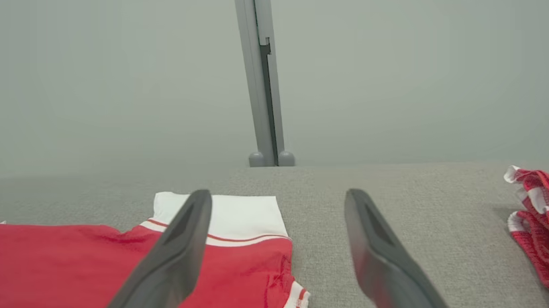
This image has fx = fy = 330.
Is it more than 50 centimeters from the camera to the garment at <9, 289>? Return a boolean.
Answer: False
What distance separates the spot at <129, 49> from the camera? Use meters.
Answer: 0.747
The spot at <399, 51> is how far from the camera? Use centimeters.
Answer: 67.2
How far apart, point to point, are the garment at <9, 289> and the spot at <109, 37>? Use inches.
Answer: 23.9
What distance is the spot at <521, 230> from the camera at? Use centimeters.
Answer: 29.4
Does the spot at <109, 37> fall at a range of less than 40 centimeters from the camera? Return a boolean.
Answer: False
